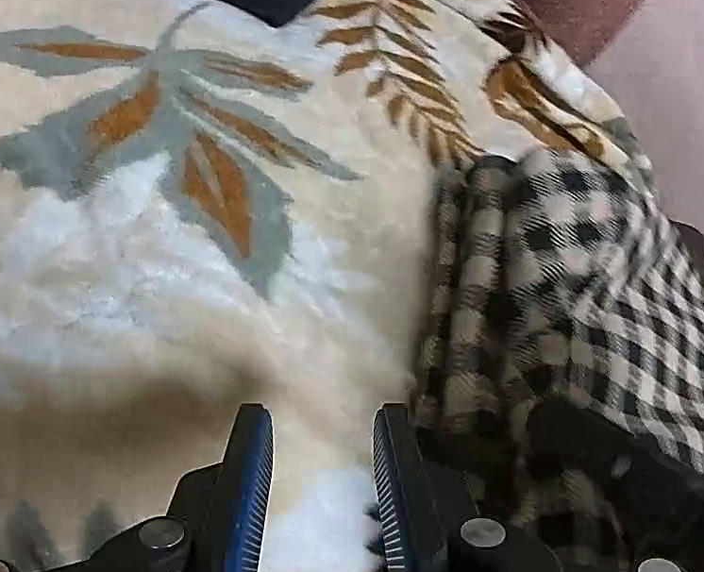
Which is farther away in this picture, the surface at (x=182, y=378) or the surface at (x=377, y=166)?
The surface at (x=377, y=166)
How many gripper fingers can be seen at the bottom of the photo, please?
Two
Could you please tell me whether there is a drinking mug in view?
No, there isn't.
What's farther from the viewpoint: the surface at (x=497, y=189) or the bare blanket @ (x=3, y=253)?
The surface at (x=497, y=189)
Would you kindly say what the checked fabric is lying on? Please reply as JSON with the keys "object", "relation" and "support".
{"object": "black and white checked fabric", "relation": "on", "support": "cream blanket with a leaf pattern"}
What's the camera's distance to the surface at (x=212, y=453), in centimetres?
About 15.5 centimeters
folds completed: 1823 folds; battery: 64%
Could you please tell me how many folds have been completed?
1823 folds
